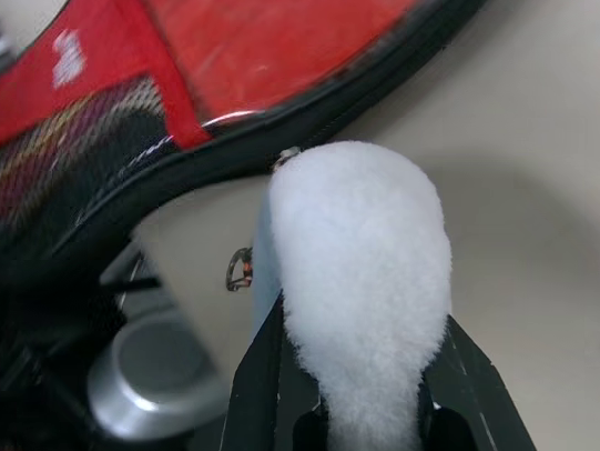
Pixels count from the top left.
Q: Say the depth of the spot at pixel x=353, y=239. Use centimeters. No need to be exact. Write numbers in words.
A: seven centimetres
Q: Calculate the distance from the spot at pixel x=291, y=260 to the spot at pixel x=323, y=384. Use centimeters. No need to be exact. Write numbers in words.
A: two centimetres
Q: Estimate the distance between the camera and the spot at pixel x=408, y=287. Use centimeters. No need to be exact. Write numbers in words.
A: seven centimetres
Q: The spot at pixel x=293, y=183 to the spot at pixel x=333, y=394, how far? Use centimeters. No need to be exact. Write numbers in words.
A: four centimetres
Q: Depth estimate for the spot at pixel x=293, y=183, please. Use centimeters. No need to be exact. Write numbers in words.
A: eight centimetres
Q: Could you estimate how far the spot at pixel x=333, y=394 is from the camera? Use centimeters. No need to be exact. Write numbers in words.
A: six centimetres
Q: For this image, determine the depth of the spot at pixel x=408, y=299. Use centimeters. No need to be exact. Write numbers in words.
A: seven centimetres
